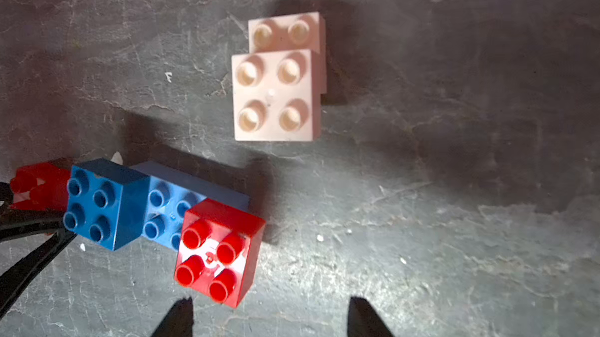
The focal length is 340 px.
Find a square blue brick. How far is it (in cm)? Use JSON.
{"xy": [107, 187], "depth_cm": 15.6}
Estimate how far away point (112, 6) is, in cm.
19.4
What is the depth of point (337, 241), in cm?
16.4
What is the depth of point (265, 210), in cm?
17.5
